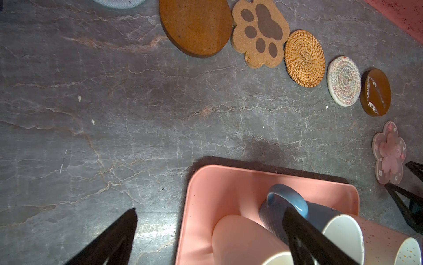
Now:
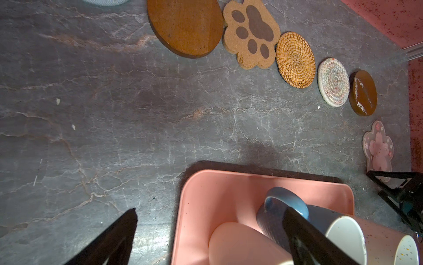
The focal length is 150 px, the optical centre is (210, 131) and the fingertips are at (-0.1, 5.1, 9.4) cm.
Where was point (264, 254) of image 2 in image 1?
[264, 246]
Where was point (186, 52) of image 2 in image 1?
[195, 52]
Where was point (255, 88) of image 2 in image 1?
[262, 86]
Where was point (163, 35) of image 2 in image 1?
[173, 35]
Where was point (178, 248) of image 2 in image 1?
[184, 235]
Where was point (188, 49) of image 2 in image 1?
[197, 49]
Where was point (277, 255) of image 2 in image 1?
[276, 246]
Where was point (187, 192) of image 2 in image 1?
[194, 185]
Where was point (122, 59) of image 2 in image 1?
[135, 60]
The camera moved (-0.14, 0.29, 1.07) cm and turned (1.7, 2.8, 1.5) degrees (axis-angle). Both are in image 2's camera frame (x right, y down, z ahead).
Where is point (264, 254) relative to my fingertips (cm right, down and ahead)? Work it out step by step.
Match in image 1: (264, 246)
Lens distortion: small
Corrected for the turn = (264, 246) rotated by (-1.7, -2.8, -1.5) degrees = (260, 250)
Parallax in x = 260 − 264 = -4 px, too small to triangulate
Estimated depth ≈ 13.6 cm
Right of the camera ≈ 5.0 cm
Down from the camera ≈ 10.5 cm
Offset = (right, down, depth) − fingertips = (5.0, 10.5, 13.6) − (-0.1, 5.1, 9.4) = (5.1, 5.4, 4.2) cm
Would the fingertips close on that exact spot? no
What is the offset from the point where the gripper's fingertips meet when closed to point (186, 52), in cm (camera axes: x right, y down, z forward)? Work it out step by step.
Match in image 1: (195, 52)
Lens distortion: small
Corrected for the turn = (195, 52) rotated by (-1.7, -2.8, -1.5) degrees = (186, 58)
Parallax in y = 58 − 52 = 6 px, too small to triangulate
Estimated depth ≈ 20.6 cm
Right of the camera ≈ -3.3 cm
Down from the camera ≈ -10.1 cm
Offset = (right, down, depth) − fingertips = (-3.3, -10.1, 20.6) − (-0.1, 5.1, 9.4) = (-3.2, -15.2, 11.2) cm
Would the fingertips close on that exact spot? no
